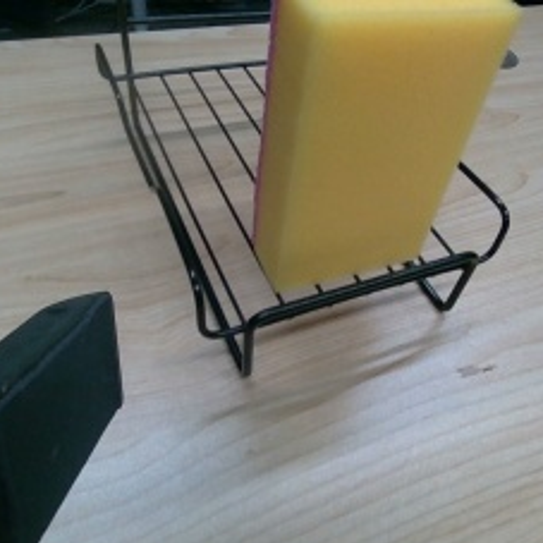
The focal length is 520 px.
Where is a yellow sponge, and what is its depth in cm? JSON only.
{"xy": [383, 65], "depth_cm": 14.8}
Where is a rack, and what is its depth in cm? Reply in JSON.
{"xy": [190, 108], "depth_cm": 34.8}
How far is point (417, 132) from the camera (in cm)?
17.1
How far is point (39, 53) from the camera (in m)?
0.370
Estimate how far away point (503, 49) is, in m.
0.157
